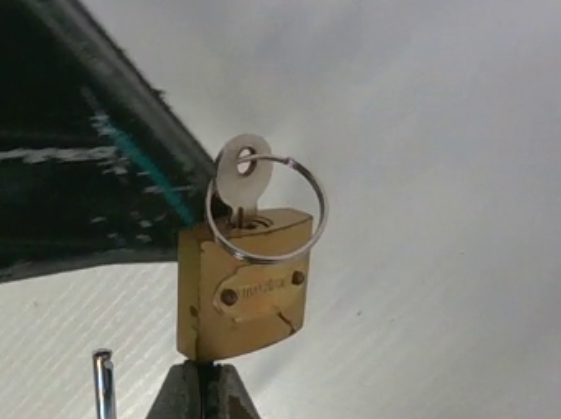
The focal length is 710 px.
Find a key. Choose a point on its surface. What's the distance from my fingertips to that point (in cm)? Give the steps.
Where the fingertips would meet: pixel (204, 378), depth ≈ 15.0 cm
Key: pixel (242, 253), depth ≈ 13.5 cm
Ahead = object depth − fingertip depth = 13.5 − 15.0 = -1.5 cm
Right of the fingertips ≈ 0.7 cm
Down from the fingertips ≈ -2.5 cm
Total distance = √(ahead² + right² + down²) = √((-1.5)² + 0.7² + (-2.5)²) = 3.0 cm
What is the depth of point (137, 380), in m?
0.22
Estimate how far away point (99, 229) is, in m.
0.14
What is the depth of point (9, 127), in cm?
12.1
